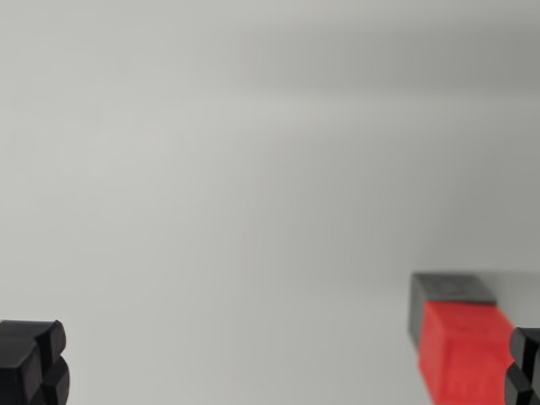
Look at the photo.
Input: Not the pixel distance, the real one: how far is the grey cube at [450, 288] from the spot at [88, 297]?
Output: 30.2 cm
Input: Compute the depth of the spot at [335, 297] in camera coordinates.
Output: 47.7 cm
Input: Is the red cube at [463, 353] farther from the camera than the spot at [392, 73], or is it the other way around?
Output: the spot at [392, 73]
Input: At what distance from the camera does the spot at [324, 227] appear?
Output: 46.4 cm
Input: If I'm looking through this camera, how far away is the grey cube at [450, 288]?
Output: 43.5 cm
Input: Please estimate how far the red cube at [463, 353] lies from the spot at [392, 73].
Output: 21.6 cm
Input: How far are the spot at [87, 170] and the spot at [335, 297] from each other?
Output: 23.3 cm
